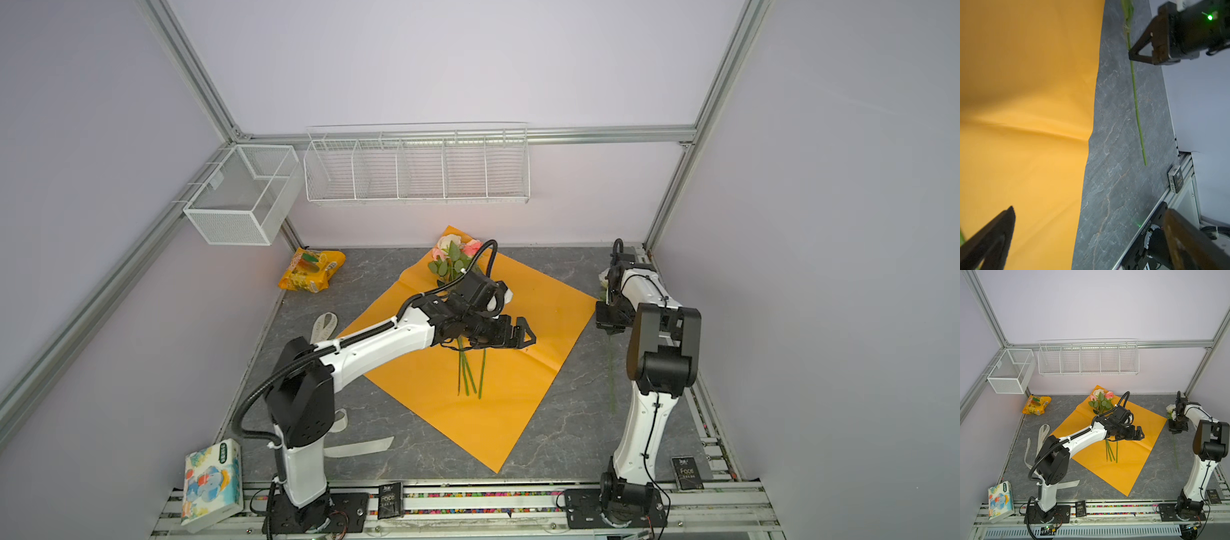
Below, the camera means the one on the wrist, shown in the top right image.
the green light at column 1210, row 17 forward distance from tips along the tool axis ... 149 millimetres.
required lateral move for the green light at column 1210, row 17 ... Right.
